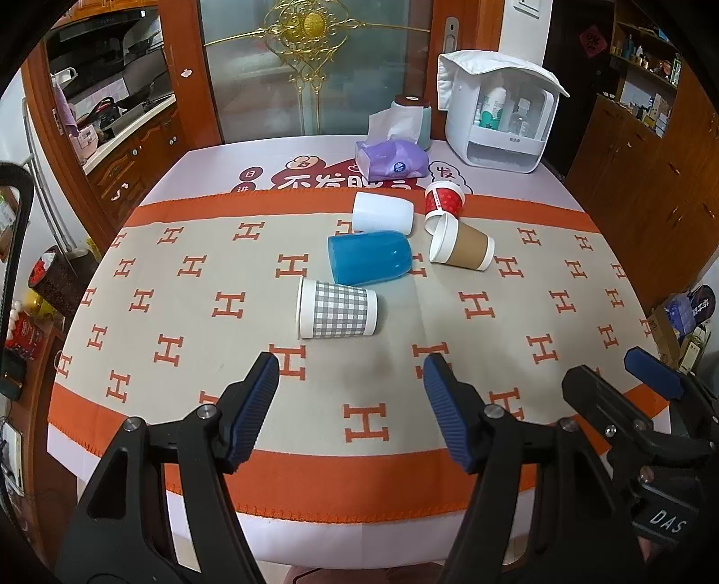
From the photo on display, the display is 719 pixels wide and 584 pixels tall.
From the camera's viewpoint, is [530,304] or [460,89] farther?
[460,89]

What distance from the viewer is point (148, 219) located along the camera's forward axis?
49.4 centimetres

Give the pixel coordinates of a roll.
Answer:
[424, 129]

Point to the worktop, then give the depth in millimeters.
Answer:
(252, 148), 672 millimeters

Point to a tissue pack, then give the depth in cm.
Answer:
(391, 157), 52.7 cm

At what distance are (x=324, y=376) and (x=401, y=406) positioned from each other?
3.80 inches

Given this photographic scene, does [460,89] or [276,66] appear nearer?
[460,89]

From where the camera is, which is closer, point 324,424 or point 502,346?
point 324,424

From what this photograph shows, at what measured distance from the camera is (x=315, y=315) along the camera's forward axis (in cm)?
29.4

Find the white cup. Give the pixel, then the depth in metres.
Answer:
[382,213], 0.414 metres

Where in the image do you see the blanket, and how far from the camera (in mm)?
(188, 269), 406 mm

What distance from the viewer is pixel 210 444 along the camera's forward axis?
0.209 feet

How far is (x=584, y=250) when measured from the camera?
0.455 meters

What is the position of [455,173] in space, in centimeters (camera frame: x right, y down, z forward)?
(24.8, -26.4, 59.6)

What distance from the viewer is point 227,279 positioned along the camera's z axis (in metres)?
0.395

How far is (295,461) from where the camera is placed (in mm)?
249

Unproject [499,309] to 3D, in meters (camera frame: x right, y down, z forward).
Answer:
(0.217, 0.039, 0.369)

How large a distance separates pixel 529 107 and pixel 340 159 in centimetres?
51.6

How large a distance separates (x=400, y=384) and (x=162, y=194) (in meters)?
0.685

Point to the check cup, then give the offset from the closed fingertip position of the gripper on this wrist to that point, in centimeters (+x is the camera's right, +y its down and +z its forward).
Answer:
(337,308), offset (-1.6, -0.8, 16.9)

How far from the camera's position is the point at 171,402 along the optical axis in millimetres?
275

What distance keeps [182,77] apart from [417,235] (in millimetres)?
788

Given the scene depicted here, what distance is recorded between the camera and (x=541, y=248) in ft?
1.483
